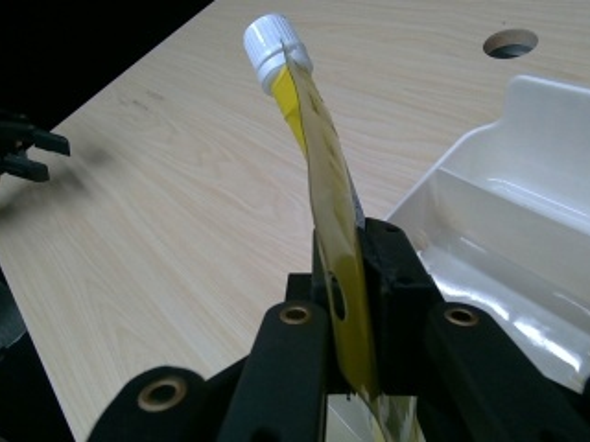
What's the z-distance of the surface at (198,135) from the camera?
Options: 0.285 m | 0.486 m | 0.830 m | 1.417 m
0.486 m
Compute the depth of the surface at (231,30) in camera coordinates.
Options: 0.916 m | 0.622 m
0.622 m
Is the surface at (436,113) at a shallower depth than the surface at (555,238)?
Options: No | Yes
No
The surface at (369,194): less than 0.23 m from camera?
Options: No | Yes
No
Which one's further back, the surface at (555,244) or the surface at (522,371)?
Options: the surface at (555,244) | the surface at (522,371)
the surface at (555,244)
